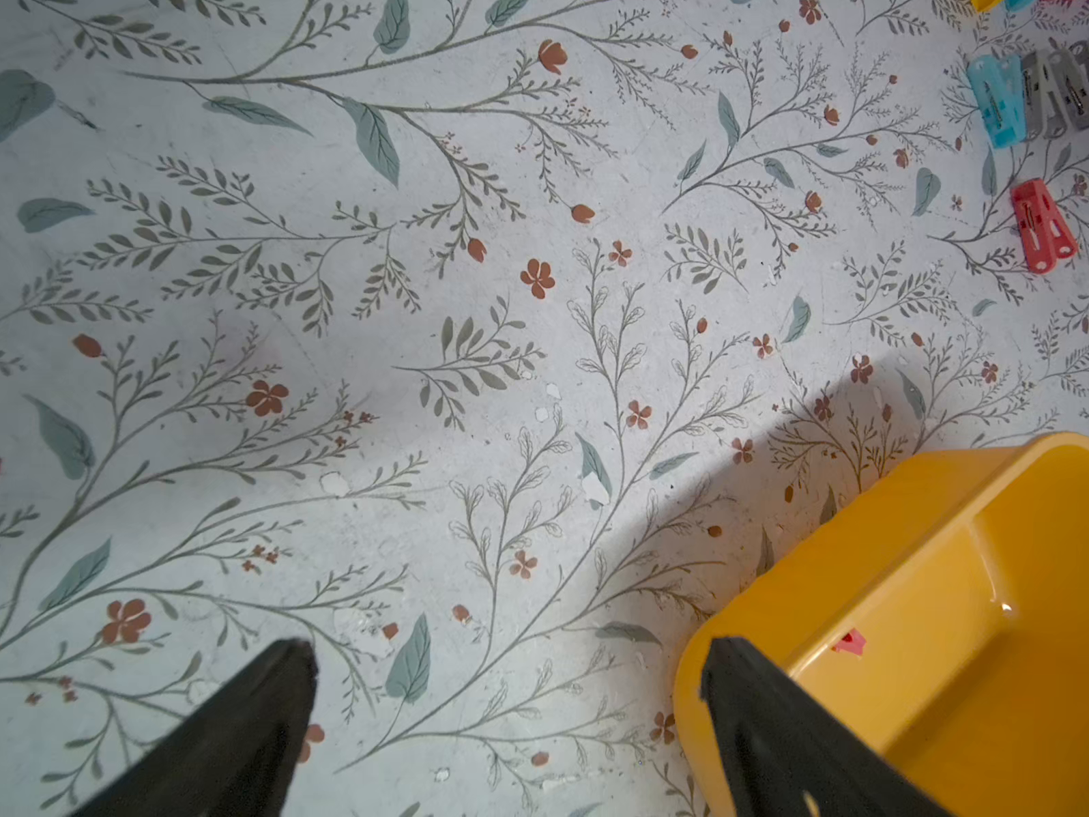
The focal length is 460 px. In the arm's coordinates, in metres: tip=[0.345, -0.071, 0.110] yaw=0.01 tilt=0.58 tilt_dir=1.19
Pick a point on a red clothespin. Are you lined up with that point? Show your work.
Red clothespin: at (1047, 235)
Spot straight below the gripper: (470, 540)
Error right in the picture ≈ 0.387 m
Error up in the picture ≈ 0.167 m
Picture right, in the arm's axes = (cos(yaw), sin(yaw)) = (cos(0.01), sin(0.01)) = (1.000, 0.010)
Picture up, in the arm's axes = (-sin(yaw), cos(yaw)) = (-0.010, 1.000)
Move = error right × picture right + error up × picture up = 0.387 × (1.000, 0.010) + 0.167 × (-0.010, 1.000) = (0.385, 0.171) m
New position = tip + move = (0.345, -0.071) + (0.385, 0.171) = (0.730, 0.100) m
Distance to move = √(0.385² + 0.171²) = 0.421 m
Lined up (within 0.02 m)? 0.421 ≥ 0.02, so no
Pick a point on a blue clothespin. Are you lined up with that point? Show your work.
Blue clothespin: at (997, 78)
Spot straight below the gripper: (470, 540)
Error right in the picture ≈ 0.348 m
Error up in the picture ≈ 0.263 m
Picture right, in the arm's axes = (cos(yaw), sin(yaw)) = (cos(0.01), sin(0.01)) = (1.000, 0.010)
Picture up, in the arm's axes = (-sin(yaw), cos(yaw)) = (-0.010, 1.000)
Move = error right × picture right + error up × picture up = 0.348 × (1.000, 0.010) + 0.263 × (-0.010, 1.000) = (0.345, 0.266) m
New position = tip + move = (0.345, -0.071) + (0.345, 0.266) = (0.690, 0.195) m
Distance to move = √(0.345² + 0.266²) = 0.436 m
Lined up (within 0.02 m)? 0.436 ≥ 0.02, so no
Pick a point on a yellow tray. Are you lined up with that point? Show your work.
Yellow tray: at (1019, 684)
Spot straight below the gripper: (470, 540)
Error right in the picture ≈ 0.313 m
Error up in the picture ≈ -0.091 m
Picture right, in the arm's axes = (cos(yaw), sin(yaw)) = (cos(0.01), sin(0.01)) = (1.000, 0.010)
Picture up, in the arm's axes = (-sin(yaw), cos(yaw)) = (-0.010, 1.000)
Move = error right × picture right + error up × picture up = 0.313 × (1.000, 0.010) + (-0.091) × (-0.010, 1.000) = (0.314, -0.088) m
New position = tip + move = (0.345, -0.071) + (0.314, -0.088) = (0.659, -0.159) m
Distance to move = √(0.314² + (-0.088)²) = 0.326 m
Lined up (within 0.02 m)? 0.326 ≥ 0.02, so no
